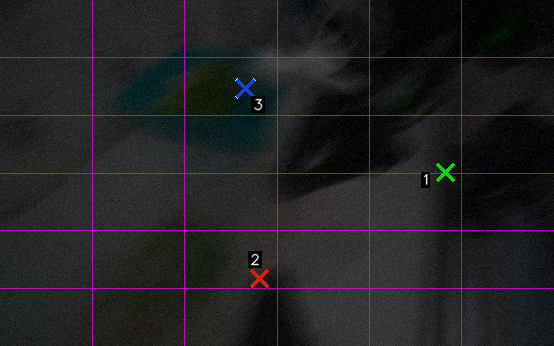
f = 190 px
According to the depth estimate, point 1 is 15.8 in from the camera.
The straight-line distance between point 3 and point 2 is 18.7 in.
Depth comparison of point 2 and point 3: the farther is point 3.
